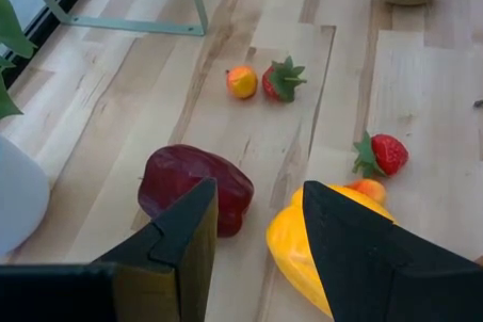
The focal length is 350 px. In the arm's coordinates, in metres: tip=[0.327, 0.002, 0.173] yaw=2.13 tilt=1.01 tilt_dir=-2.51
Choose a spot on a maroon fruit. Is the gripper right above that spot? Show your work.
Maroon fruit: at (182, 170)
Going straight down, the gripper lands at: (272, 304)
Offset right in the picture: about -0.055 m
Offset up in the picture: about 0.074 m
Picture right, in the arm's axes = (cos(yaw), sin(yaw)) = (cos(2.13), sin(2.13)) = (-0.531, 0.848)
Picture up, in the arm's axes = (-sin(yaw), cos(yaw)) = (-0.848, -0.531)
Move = offset right * picture right + offset up * picture up = -0.055 * (-0.531, 0.848) + 0.074 * (-0.848, -0.531) = (-0.034, -0.086) m
Goal = tip + move = (0.327, 0.002) + (-0.034, -0.086) = (0.293, -0.084) m
Distance to move = sqrt((-0.034)^2 + (-0.086)^2) = 0.092 m
Lined up (within 0.02 m)? 0.092 >= 0.02, so no
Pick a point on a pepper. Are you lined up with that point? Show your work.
Pepper: at (292, 243)
Going straight down, the gripper lands at: (272, 304)
Offset right in the picture: about 0.015 m
Offset up in the picture: about 0.020 m
Picture right, in the arm's axes = (cos(yaw), sin(yaw)) = (cos(2.13), sin(2.13)) = (-0.531, 0.848)
Picture up, in the arm's axes = (-sin(yaw), cos(yaw)) = (-0.848, -0.531)
Move = offset right * picture right + offset up * picture up = 0.015 * (-0.531, 0.848) + 0.020 * (-0.848, -0.531) = (-0.025, 0.002) m
Goal = tip + move = (0.327, 0.002) + (-0.025, 0.002) = (0.302, 0.004) m
Distance to move = sqrt((-0.025)^2 + 0.002^2) = 0.025 m
Lined up (within 0.02 m)? 0.025 >= 0.02, so no
